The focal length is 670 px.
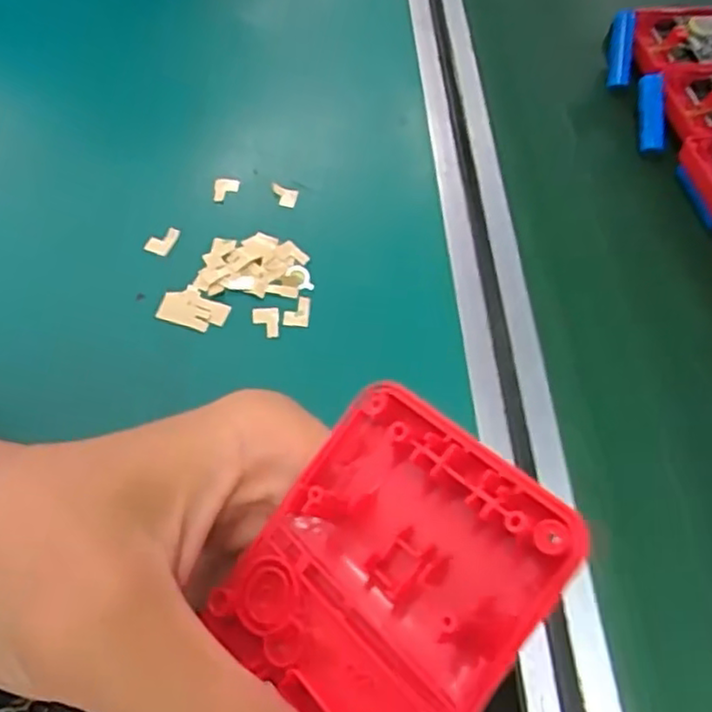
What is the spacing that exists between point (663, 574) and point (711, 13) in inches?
17.26

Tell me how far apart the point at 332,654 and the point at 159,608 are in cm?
3.6

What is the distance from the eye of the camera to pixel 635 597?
562mm

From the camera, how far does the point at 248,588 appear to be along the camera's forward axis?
14.9cm

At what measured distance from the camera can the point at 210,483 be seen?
151 millimetres

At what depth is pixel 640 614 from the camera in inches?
21.93

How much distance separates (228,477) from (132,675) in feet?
0.15

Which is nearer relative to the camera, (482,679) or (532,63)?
(482,679)

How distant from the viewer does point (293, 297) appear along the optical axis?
35.7cm

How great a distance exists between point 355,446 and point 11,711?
0.538ft

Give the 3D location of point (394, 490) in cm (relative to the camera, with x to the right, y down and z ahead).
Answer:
(0.9, 3.0, 14.9)

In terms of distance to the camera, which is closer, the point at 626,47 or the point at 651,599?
the point at 626,47

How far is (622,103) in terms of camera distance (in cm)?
45.3

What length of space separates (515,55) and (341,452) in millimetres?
751

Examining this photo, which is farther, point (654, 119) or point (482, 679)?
point (654, 119)

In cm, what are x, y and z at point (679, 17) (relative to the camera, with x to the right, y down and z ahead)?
(23.0, -24.0, 47.6)

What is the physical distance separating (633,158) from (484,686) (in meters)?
0.40

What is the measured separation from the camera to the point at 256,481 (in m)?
0.15

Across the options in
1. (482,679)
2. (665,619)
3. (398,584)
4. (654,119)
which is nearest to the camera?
(482,679)

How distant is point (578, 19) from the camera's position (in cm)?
74.5

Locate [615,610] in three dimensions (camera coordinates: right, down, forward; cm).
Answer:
(22.4, 22.0, 56.6)

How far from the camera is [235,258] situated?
14.39 inches

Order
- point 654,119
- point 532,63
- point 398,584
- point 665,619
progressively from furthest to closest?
point 532,63 → point 665,619 → point 654,119 → point 398,584
